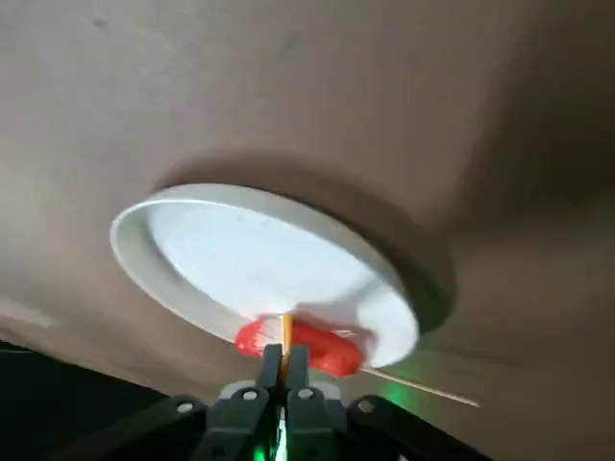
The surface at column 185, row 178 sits 0.181m from the camera.
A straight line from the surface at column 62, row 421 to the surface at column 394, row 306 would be 0.844m long.
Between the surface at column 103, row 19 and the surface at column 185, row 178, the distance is 0.073m.
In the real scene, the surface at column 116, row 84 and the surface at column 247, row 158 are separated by 0.059m, point to point.
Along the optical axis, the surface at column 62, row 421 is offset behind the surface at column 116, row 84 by 0.598m.
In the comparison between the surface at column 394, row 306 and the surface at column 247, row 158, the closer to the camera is the surface at column 247, row 158.
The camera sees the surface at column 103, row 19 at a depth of 0.126m.
